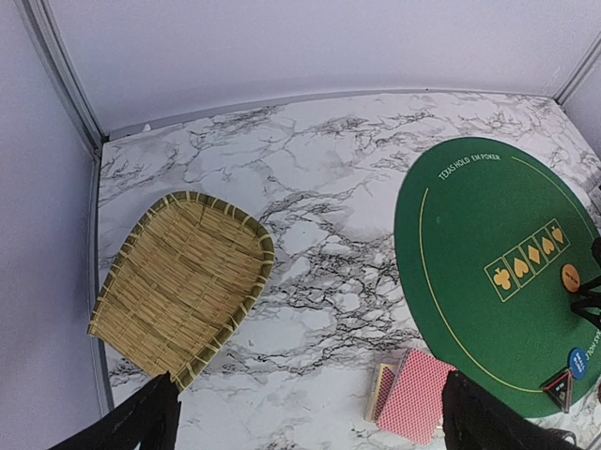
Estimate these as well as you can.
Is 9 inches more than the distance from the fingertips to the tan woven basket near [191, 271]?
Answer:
no
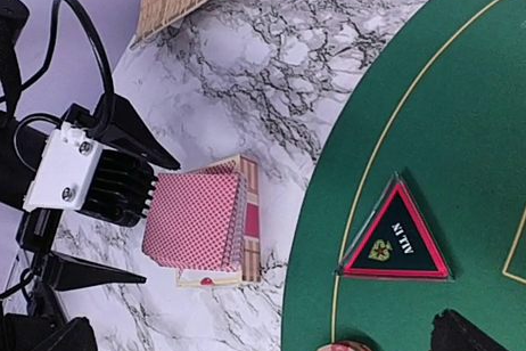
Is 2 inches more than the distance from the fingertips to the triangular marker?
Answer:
no
